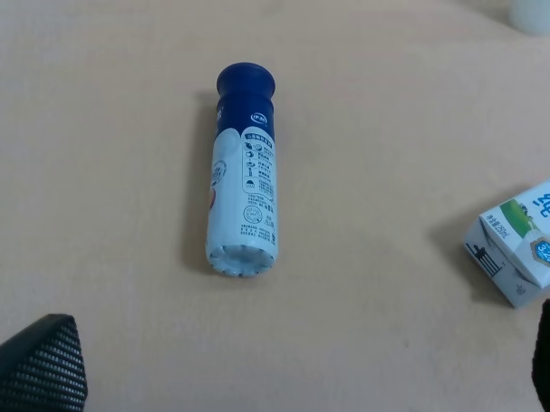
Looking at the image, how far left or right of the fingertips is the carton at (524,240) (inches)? right by 6.1 inches
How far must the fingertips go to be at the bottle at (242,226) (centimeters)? 24.4 centimeters
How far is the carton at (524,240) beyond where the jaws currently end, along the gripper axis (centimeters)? 23.8 centimeters
